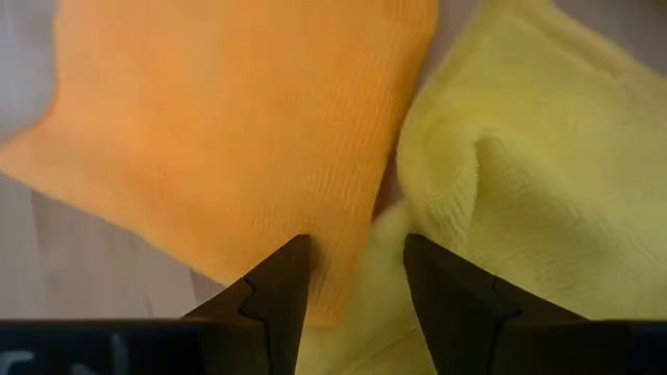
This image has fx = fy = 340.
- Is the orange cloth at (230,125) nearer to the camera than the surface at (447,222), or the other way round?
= surface at (447,222)
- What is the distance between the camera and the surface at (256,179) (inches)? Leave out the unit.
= 5.0
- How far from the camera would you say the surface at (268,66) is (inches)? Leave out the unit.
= 5.0
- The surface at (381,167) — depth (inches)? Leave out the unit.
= 4.4
